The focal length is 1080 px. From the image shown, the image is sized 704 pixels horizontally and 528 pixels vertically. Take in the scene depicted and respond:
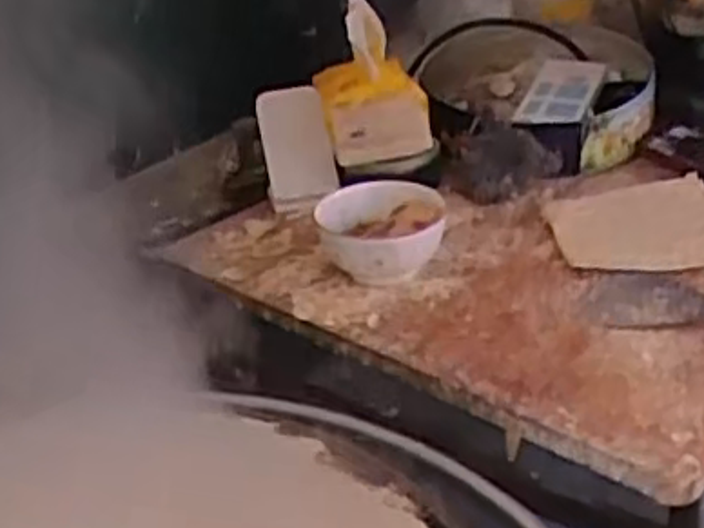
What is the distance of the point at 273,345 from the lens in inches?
47.38

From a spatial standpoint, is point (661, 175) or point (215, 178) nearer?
point (661, 175)

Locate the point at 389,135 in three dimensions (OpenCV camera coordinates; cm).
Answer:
(3.8, -13.0, 108.2)

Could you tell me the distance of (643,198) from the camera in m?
1.044

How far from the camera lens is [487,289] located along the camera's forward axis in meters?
0.947

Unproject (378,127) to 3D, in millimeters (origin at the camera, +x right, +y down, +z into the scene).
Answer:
(26, -136, 1076)

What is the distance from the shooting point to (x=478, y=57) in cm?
133.2

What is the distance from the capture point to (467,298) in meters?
0.937

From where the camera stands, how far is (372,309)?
3.062 ft

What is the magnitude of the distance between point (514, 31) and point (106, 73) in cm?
55.2

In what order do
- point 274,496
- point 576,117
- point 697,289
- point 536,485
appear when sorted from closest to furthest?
1. point 274,496
2. point 697,289
3. point 536,485
4. point 576,117

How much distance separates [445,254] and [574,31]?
0.465 m

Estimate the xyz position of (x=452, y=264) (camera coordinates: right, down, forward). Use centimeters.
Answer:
(9.3, 0.0, 99.3)

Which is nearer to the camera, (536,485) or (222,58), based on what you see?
(536,485)

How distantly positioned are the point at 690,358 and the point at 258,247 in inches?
17.71

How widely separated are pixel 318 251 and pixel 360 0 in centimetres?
29.4

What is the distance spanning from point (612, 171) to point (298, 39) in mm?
522

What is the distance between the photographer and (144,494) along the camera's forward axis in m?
0.707

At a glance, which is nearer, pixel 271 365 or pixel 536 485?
pixel 536 485

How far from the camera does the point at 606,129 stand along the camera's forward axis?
1.094 meters

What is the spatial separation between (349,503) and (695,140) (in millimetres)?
605

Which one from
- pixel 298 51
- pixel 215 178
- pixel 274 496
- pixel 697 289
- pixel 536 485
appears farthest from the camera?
pixel 298 51

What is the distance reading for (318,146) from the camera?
44.92 inches
